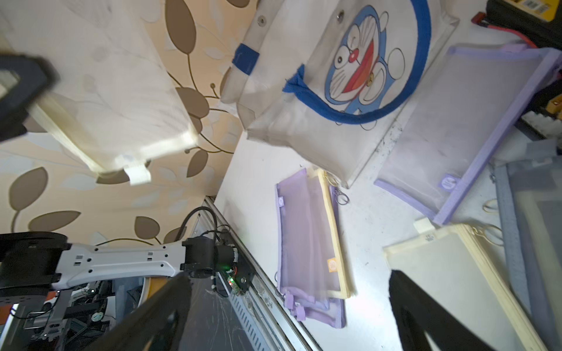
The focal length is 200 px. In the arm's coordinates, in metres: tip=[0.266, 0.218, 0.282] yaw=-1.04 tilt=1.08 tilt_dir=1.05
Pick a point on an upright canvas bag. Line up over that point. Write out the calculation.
Upright canvas bag: at (304, 127)
Going straight down, the gripper lands at: (416, 271)
Offset right in the image ~ -0.065 m
Offset up in the image ~ 0.172 m
Image right, in the arm's axes = (cos(yaw), sin(yaw)) = (cos(-1.04), sin(-1.04)) = (0.506, -0.862)
Image up, in the arm's axes = (-sin(yaw), cos(yaw)) = (0.862, 0.506)
Move = offset right * image right + offset up * image up = -0.065 * (0.506, -0.862) + 0.172 * (0.862, 0.506) = (0.115, 0.143) m
Target = tip + move = (0.266, 0.218) + (0.115, 0.143) = (0.381, 0.361) m
Distance to move = sqrt(0.115**2 + 0.143**2) = 0.184 m
Already lined up (within 0.02 m)? 0.184 >= 0.02, so no
